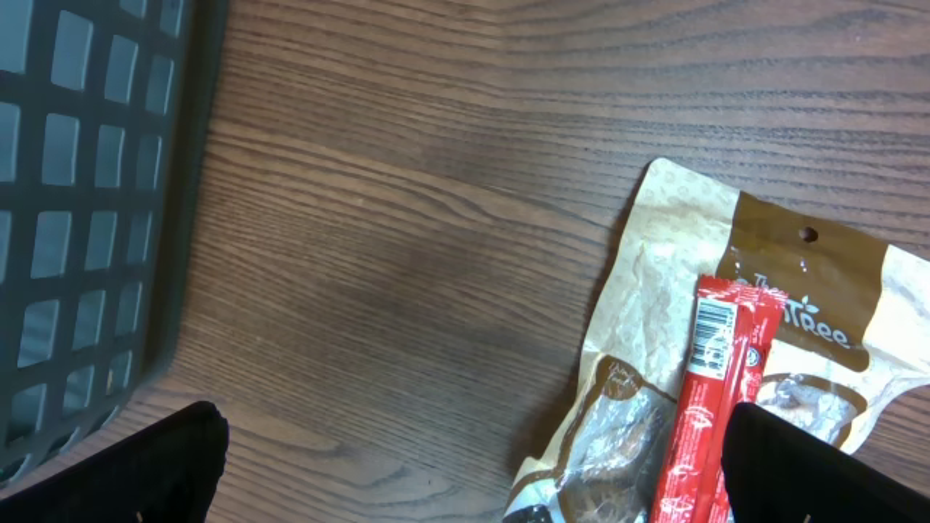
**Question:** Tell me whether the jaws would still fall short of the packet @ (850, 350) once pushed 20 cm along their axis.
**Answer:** No.

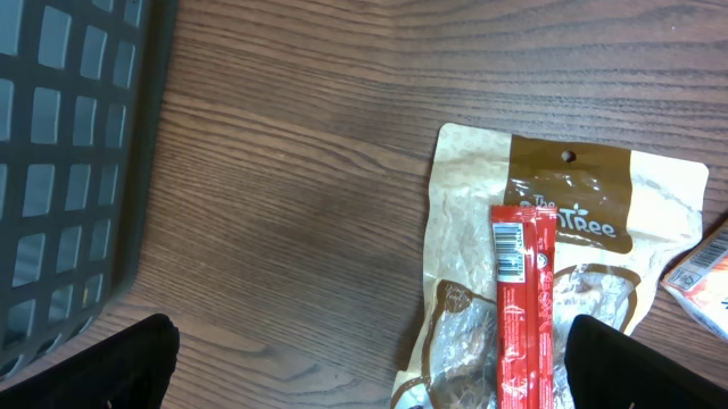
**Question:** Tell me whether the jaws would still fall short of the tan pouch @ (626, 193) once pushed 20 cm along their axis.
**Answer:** No.

